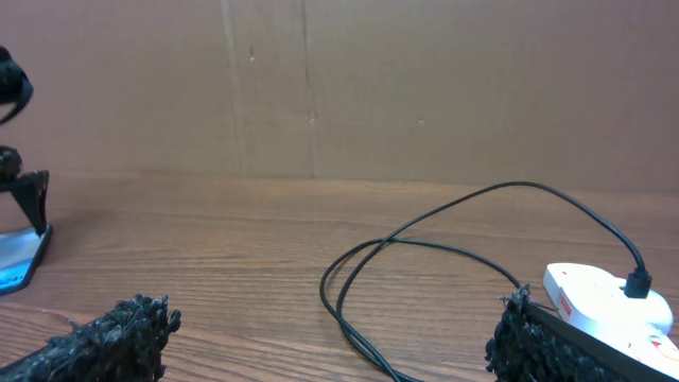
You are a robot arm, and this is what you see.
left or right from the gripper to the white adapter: Right
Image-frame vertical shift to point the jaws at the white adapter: Down
